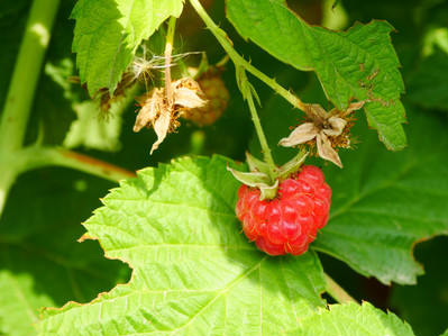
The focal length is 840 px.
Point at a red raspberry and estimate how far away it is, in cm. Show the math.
Location: (286, 212)
Edge pixels: (245, 234), (330, 189)
Span in the image = √((330 − 245)² + (234 − 189)²) = 96 px
True span ≈ 1.9 cm
Depth = focal length × true span ÷ span in the image = 840 × 1.9 ÷ 96 = 16.6 cm
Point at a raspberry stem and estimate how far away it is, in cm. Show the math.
Location: (261, 135)
Edge pixels: (244, 76), (274, 181)
Span in the image = √((274 − 244)² + (181 − 76)²) = 109 px
True span ≈ 2.1 cm
Depth = focal length × true span ÷ span in the image = 840 × 2.1 ÷ 109 = 16.2 cm
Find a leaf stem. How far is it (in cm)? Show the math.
Location: (66, 161)
Edge pixels: (14, 154), (135, 174)
Span in the image = √((135 − 14)² + (174 − 154)²) = 123 px
True span ≈ 2.7 cm
Depth = focal length × true span ÷ span in the image = 840 × 2.7 ÷ 123 = 18.4 cm
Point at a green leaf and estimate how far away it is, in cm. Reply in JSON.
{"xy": [417, 196], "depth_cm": 19.9}
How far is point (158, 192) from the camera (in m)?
0.168
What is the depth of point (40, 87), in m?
0.192
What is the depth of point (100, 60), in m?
0.153
